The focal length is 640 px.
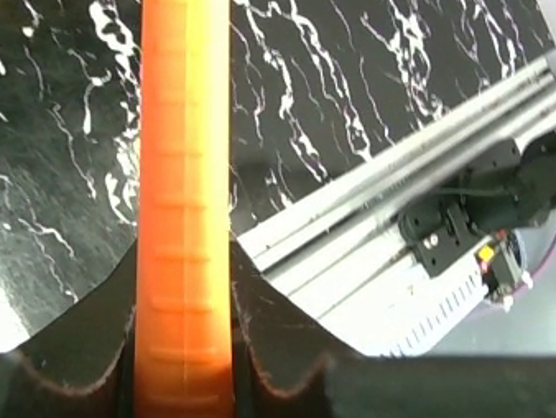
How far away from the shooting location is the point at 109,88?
44.4cm

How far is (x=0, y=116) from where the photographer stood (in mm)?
394

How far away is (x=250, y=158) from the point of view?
51.2 centimetres

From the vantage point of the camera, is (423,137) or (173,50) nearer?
(173,50)

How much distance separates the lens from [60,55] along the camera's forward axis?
16.68 inches

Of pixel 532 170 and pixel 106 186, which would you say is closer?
pixel 106 186

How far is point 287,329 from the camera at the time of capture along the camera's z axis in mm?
88

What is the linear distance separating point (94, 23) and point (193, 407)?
1.365ft

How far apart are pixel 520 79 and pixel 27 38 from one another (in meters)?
0.571

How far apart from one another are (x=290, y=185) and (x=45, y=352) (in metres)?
0.460

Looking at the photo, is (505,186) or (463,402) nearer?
(463,402)

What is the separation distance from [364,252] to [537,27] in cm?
41.9

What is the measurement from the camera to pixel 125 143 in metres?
0.447

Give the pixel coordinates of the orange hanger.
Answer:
[183, 51]

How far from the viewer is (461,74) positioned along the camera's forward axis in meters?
0.693

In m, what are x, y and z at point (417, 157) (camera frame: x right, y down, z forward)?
(0.132, -0.051, 0.636)

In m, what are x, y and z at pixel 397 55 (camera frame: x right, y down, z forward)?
(0.116, -0.151, 0.636)

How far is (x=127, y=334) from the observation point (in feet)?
0.282
